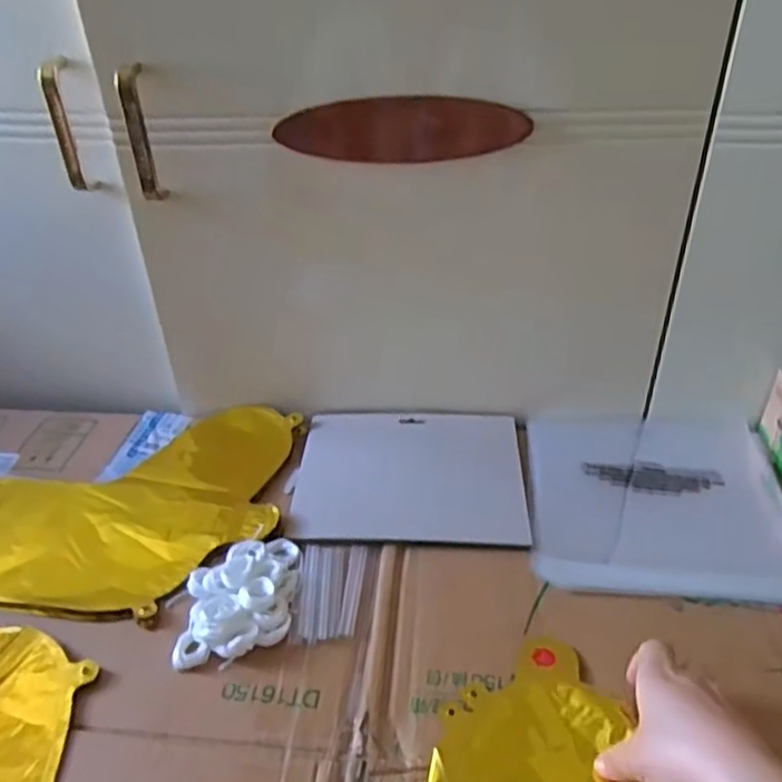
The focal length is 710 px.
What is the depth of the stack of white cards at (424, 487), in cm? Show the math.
Opposite edges: (293, 480), (525, 486)
Actual size ~ 20.1 cm
Apparent size = sqrt((525 - 293)**2 + (486 - 480)**2) = 232 px
Depth = focal length * actual size / apparent size = 710 * 20.1 / 232 = 61.5 cm
